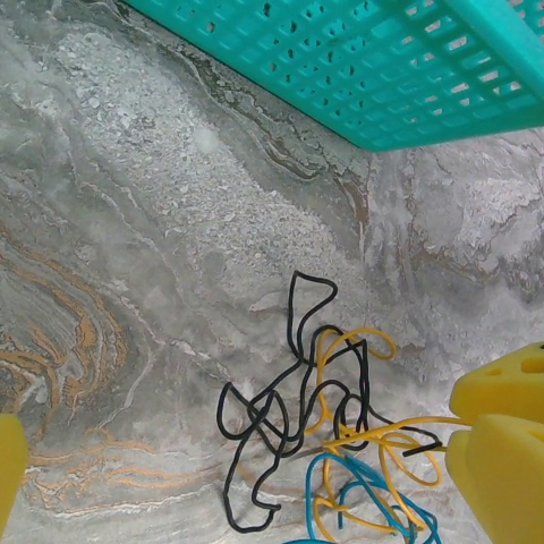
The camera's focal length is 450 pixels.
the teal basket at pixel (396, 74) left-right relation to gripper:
right
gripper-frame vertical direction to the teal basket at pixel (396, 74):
up
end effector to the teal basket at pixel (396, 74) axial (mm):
121
